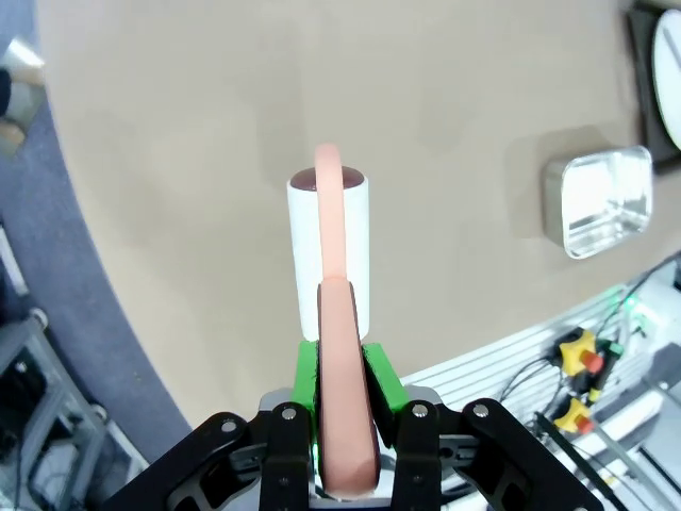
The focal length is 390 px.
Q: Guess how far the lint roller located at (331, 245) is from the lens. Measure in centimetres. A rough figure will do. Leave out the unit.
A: 18
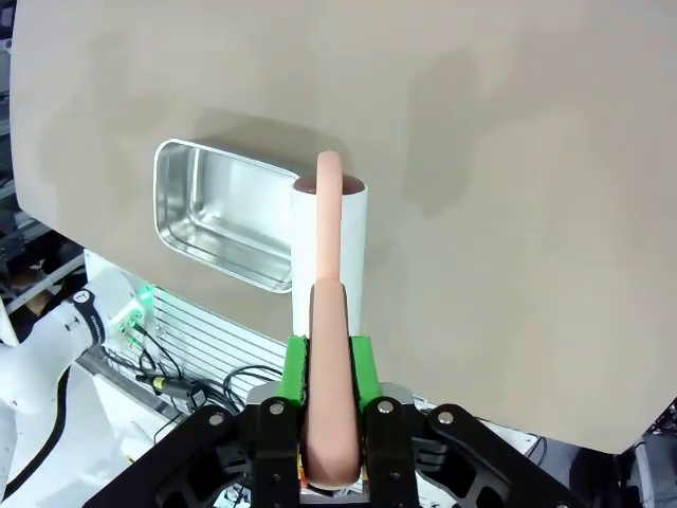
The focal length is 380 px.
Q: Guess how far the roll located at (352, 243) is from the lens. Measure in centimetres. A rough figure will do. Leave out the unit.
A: 20
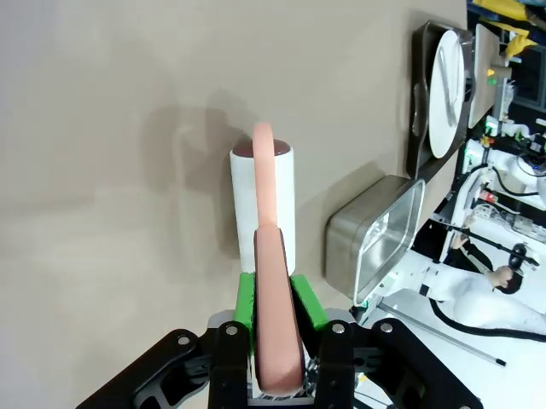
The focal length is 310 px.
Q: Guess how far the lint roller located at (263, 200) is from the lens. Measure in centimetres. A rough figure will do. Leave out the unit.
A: 18
